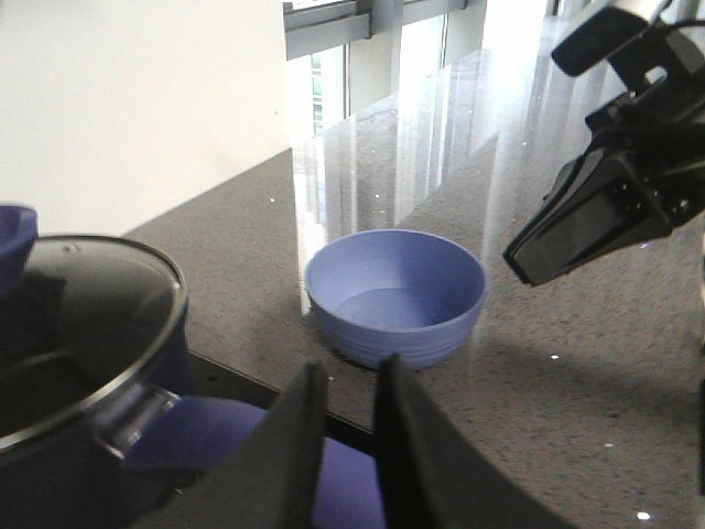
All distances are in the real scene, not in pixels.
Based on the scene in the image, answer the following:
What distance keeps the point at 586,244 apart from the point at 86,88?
48.6 cm

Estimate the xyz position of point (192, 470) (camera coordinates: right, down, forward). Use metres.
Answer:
(-0.060, 0.084, 0.203)

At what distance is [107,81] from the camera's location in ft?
1.82

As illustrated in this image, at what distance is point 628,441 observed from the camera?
37.4 cm

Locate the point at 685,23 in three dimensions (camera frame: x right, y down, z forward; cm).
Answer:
(15.9, -10.4, 26.2)

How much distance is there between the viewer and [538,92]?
3.596 feet

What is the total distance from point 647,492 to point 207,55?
2.013 ft

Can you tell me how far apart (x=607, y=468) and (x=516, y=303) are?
0.583 feet

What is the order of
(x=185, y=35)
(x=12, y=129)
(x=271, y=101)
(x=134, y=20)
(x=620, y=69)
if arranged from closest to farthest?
1. (x=620, y=69)
2. (x=12, y=129)
3. (x=134, y=20)
4. (x=185, y=35)
5. (x=271, y=101)

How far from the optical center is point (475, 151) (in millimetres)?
833

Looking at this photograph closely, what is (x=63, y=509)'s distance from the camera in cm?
23.2

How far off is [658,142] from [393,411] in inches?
9.31

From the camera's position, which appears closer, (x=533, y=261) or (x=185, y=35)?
(x=533, y=261)

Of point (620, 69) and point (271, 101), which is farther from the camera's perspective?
point (271, 101)

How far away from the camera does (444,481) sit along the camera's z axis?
0.08 metres

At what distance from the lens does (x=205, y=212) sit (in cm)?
66.9

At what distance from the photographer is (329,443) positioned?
194mm

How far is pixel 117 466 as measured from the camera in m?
0.23

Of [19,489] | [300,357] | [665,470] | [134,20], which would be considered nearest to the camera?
[19,489]

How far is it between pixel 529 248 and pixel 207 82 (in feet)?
1.69

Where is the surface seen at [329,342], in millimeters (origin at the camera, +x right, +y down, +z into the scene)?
(-19, 82, 447)

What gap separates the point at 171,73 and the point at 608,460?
22.33 inches

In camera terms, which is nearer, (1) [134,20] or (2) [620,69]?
(2) [620,69]
